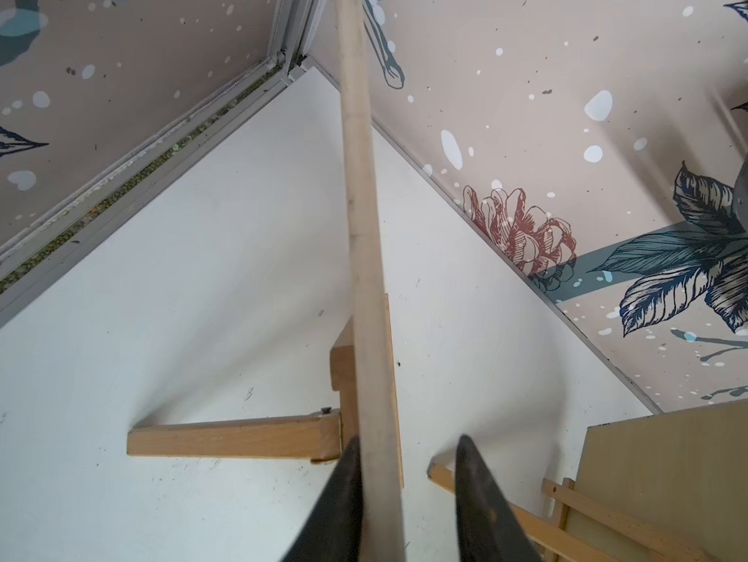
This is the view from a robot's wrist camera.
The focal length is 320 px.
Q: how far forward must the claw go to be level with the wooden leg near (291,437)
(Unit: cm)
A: 5.7 cm ahead.
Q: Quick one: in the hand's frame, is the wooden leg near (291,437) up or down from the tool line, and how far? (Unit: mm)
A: You'd move 70 mm down.
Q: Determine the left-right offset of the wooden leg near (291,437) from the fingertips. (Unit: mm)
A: Roughly 65 mm to the left.
